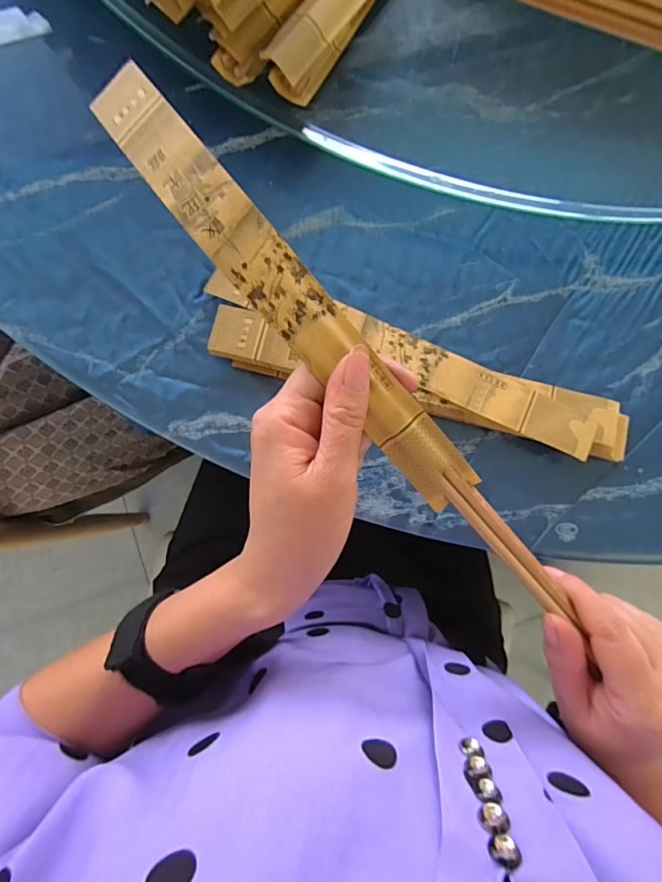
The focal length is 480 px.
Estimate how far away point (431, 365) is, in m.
0.305
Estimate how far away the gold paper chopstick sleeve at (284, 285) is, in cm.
22.5
